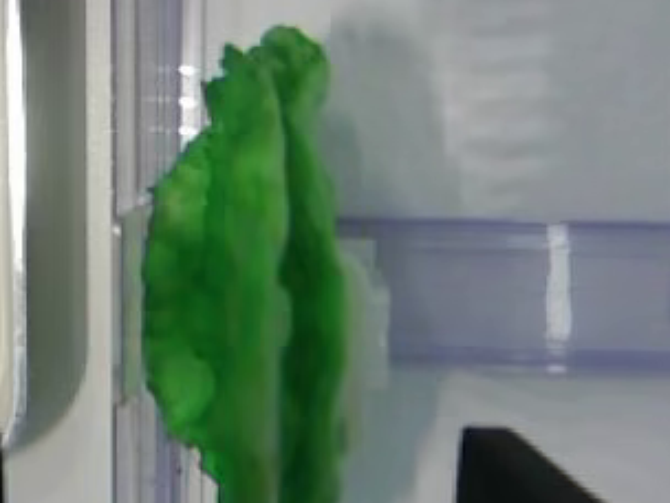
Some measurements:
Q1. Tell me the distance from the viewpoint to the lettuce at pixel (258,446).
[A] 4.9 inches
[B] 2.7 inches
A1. A

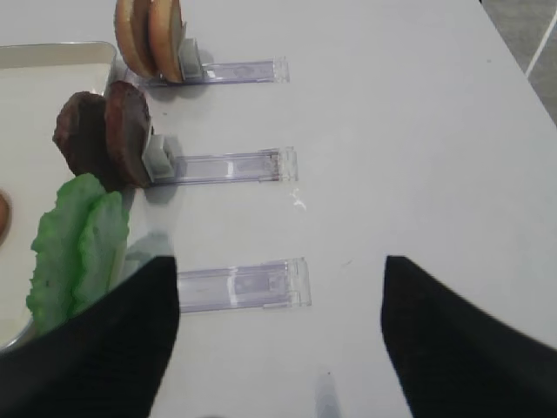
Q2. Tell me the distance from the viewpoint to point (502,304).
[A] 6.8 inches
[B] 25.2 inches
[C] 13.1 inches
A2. C

